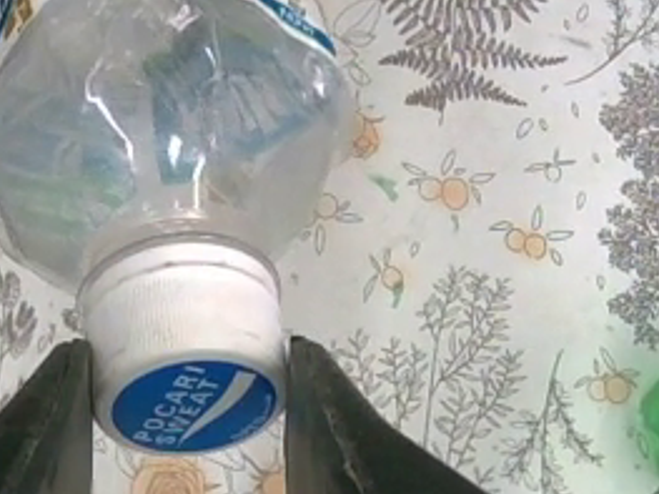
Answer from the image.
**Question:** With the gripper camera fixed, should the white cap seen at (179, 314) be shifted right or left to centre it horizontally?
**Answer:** right

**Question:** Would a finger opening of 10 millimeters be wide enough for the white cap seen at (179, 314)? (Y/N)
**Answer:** N

